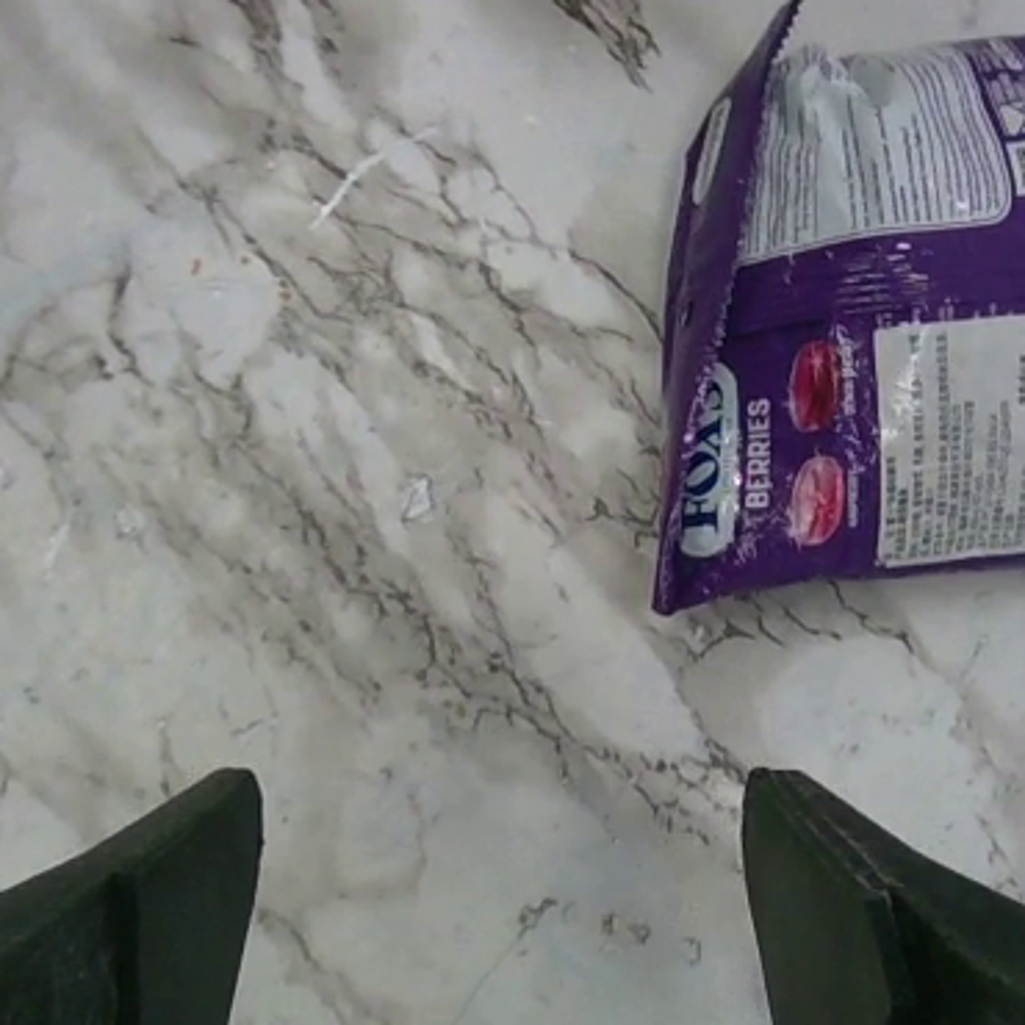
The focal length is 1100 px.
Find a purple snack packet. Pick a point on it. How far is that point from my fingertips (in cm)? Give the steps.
Where the fingertips would meet: at (501, 787), depth ~ 14.9 cm
Purple snack packet: at (979, 317), depth ~ 21.5 cm
Ahead = object depth - fingertip depth = 21.5 - 14.9 = 6.6 cm
Right of the fingertips ~ 9.2 cm
Down from the fingertips ~ -8.5 cm
Straight-line distance = sqrt(ahead**2 + right**2 + down**2) = sqrt(6.6**2 + 9.2**2 + (-8.5)**2) = 14.2 cm
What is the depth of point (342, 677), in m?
0.25
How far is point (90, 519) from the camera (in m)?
0.26
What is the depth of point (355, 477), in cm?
25.8
